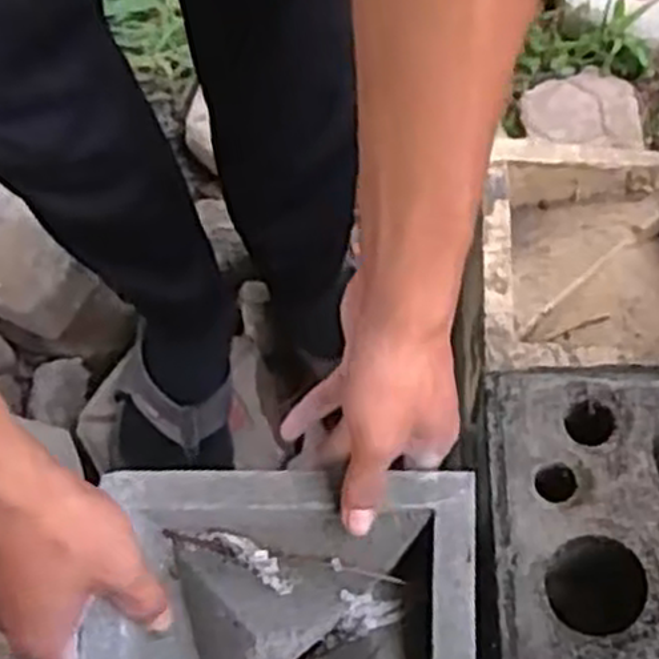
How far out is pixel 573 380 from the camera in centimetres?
59.1

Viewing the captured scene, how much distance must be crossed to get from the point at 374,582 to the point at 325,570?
2.8 centimetres

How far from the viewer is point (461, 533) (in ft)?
1.623

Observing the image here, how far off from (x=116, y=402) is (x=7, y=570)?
533mm

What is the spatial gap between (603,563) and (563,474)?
0.358ft

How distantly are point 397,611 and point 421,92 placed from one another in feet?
0.937

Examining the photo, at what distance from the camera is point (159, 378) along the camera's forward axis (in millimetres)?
938

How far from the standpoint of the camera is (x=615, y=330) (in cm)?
69.9

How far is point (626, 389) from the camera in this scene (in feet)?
1.916

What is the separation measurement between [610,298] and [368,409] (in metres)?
0.312

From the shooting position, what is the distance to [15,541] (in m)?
0.436

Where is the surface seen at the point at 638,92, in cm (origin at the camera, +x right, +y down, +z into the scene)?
(38.9, -29.5, 120.7)

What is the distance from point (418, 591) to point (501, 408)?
0.128 m

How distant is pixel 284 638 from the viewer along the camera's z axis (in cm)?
50.3

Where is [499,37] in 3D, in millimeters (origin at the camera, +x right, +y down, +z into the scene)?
(64, -106, 363)

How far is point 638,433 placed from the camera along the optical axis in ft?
1.859

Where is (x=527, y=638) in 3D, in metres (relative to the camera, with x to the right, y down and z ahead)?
(0.109, 0.171, 0.507)

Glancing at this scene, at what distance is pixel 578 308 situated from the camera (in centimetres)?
70.5
